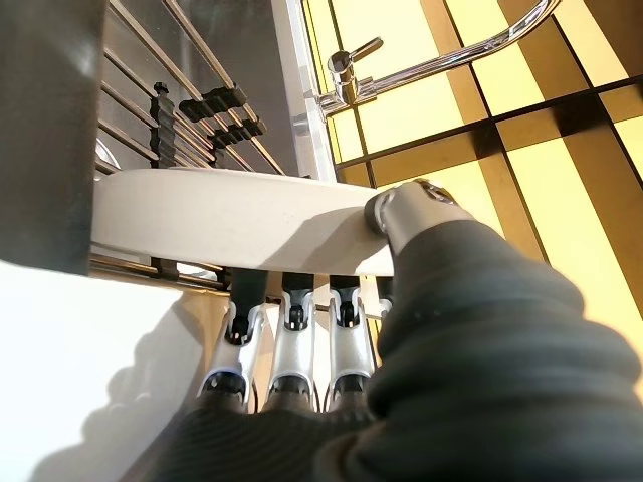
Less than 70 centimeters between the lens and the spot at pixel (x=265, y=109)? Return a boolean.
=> True
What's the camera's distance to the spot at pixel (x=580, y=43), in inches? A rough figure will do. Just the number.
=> 22
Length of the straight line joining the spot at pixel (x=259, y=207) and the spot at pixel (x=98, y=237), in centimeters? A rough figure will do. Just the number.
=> 5
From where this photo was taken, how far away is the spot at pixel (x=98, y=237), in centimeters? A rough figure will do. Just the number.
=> 10
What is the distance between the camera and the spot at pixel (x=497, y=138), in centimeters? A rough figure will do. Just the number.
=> 55
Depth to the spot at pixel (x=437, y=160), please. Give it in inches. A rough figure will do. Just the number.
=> 23
